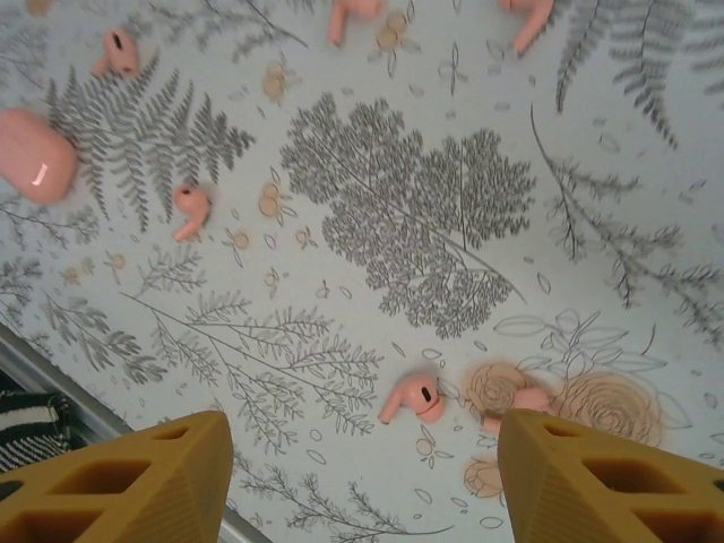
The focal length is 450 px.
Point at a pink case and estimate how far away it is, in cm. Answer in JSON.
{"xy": [39, 161], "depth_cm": 25.9}
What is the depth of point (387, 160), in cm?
20.3
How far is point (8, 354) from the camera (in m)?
0.30
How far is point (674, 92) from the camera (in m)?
0.16
